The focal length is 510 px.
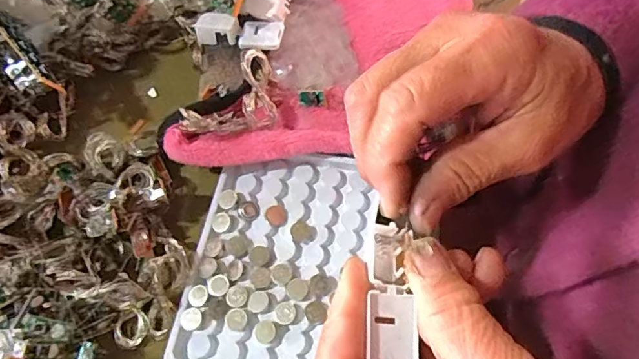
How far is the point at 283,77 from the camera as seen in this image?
0.322 metres

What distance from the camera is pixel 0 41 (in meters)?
0.278

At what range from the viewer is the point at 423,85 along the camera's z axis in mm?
191

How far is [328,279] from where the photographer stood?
27.0 centimetres

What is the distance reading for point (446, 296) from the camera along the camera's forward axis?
0.180 m

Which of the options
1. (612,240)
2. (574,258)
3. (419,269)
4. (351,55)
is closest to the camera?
(419,269)

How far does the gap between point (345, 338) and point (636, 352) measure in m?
0.117

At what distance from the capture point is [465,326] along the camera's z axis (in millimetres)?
171

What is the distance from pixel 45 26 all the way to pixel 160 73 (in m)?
0.077

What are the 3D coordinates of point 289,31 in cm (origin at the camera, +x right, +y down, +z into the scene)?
(-2.0, -9.8, 33.6)

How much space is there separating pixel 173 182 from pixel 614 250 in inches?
9.08

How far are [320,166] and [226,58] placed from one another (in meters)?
0.098

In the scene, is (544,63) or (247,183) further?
(247,183)

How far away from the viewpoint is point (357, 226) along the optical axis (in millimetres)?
279

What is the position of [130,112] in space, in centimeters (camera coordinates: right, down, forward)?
(-12.2, -4.3, 32.7)

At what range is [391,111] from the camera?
0.638 feet

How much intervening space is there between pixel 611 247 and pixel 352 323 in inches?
4.61

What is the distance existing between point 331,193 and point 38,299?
160mm

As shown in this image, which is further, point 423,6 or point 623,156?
point 423,6

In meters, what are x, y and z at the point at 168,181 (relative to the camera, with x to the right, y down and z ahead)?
(-0.089, 0.001, 0.300)

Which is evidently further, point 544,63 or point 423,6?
point 423,6

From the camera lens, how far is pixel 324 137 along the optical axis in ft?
0.941

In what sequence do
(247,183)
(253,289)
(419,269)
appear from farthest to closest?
(247,183) > (253,289) > (419,269)
